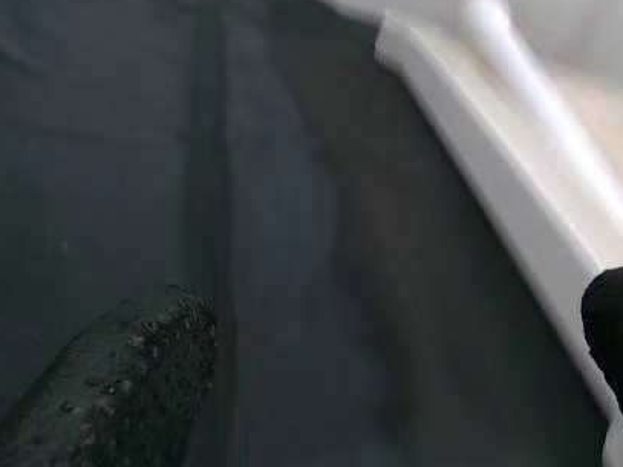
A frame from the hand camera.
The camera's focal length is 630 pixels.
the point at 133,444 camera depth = 0.069 m.
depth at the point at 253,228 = 0.259 m.
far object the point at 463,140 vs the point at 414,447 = The point at 463,140.
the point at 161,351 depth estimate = 0.080 m.
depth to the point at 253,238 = 0.254 m.
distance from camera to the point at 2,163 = 0.255 m.
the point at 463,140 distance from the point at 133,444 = 0.326 m.
